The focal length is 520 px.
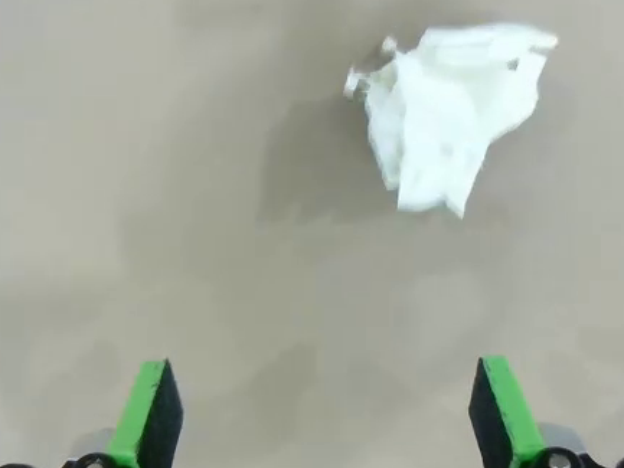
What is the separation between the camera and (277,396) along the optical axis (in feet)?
0.772

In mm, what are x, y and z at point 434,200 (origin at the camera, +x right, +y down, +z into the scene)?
(41, -11, 173)

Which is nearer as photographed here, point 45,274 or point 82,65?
point 82,65

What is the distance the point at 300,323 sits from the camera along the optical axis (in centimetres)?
21.9

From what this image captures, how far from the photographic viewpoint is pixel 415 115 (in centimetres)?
16.0

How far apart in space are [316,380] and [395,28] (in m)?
0.153

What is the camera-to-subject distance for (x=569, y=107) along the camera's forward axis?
18.3cm

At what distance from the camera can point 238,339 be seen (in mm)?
222

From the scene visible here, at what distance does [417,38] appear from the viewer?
174 mm

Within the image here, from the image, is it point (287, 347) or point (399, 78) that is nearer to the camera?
point (399, 78)

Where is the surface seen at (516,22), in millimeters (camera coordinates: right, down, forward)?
(73, -78, 170)

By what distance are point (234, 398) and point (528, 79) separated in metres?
0.184

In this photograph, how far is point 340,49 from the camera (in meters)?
0.175

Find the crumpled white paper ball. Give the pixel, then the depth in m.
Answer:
[446, 114], 0.159 m

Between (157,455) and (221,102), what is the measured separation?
121mm

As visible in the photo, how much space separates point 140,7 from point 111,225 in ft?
0.277

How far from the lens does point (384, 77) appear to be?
0.539ft

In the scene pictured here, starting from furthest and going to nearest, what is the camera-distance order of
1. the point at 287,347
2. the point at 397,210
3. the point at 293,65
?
the point at 287,347 > the point at 397,210 > the point at 293,65
